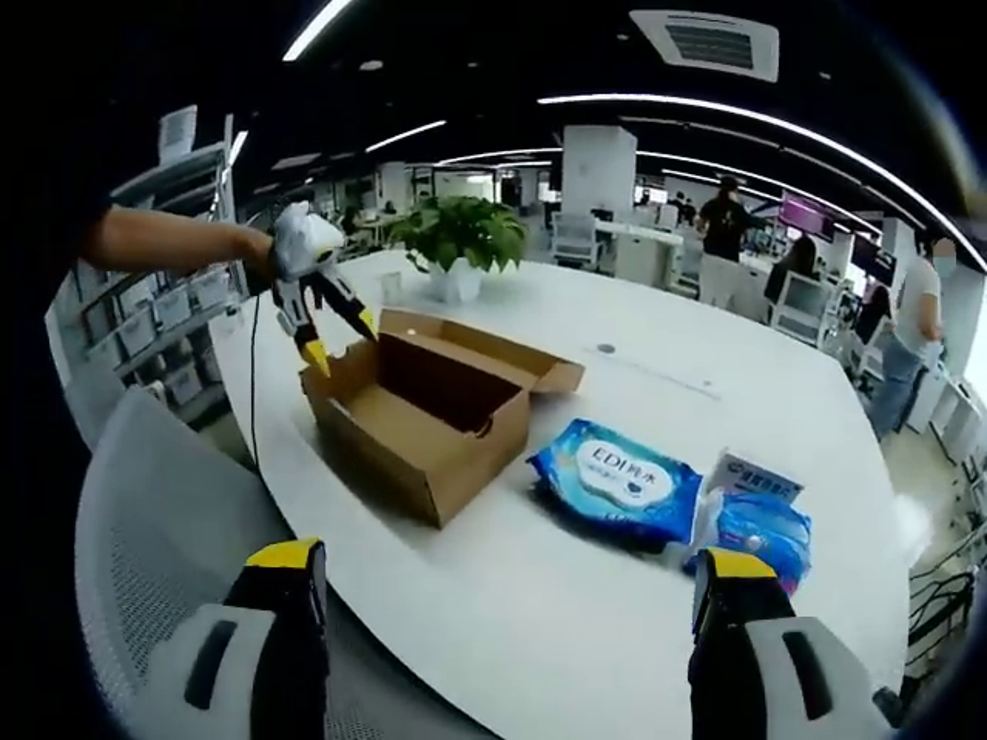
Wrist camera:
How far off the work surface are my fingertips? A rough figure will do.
about 0.17 m

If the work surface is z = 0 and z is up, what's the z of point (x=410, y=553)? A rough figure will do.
about 0.00 m

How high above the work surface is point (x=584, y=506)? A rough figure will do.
about 0.03 m

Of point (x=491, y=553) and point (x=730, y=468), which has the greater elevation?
point (x=730, y=468)

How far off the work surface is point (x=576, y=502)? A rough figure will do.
about 0.03 m

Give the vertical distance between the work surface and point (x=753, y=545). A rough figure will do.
about 0.06 m

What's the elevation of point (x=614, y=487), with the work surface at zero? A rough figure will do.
about 0.04 m

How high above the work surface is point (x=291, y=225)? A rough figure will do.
about 0.29 m

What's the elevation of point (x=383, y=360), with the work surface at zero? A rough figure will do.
about 0.04 m

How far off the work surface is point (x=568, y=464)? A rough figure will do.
about 0.04 m

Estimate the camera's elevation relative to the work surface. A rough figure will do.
about 0.29 m

